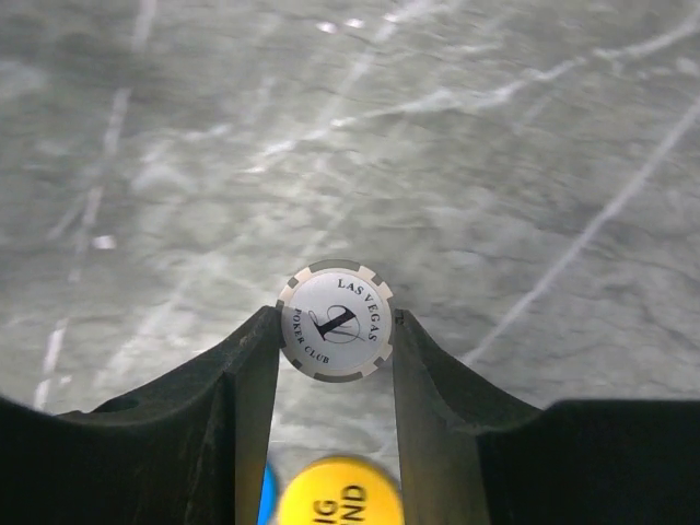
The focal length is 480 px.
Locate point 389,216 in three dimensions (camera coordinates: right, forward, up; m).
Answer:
(0.015, 0.181, 0.018)

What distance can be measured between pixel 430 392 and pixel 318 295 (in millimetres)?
72

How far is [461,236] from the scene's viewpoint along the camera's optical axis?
180mm

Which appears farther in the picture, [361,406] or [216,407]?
[361,406]

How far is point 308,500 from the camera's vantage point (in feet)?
0.621

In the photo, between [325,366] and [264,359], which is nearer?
[264,359]

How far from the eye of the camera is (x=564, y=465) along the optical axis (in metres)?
0.031

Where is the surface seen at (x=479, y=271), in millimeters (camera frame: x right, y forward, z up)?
(49, 181, -3)

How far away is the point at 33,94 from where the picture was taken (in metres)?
0.188

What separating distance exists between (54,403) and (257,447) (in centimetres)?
13.8

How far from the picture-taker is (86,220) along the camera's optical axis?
0.191m

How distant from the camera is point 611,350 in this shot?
17.9 cm

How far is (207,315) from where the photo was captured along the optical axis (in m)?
0.191

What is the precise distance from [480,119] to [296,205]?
7.6cm

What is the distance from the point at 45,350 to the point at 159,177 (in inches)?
3.47

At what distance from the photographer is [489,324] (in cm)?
18.2

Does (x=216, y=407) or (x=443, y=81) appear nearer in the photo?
(x=216, y=407)

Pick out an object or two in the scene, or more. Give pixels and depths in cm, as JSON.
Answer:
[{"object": "counter", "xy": [560, 131], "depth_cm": 17.3}, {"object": "grey-white chip", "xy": [335, 324], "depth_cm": 15.1}]
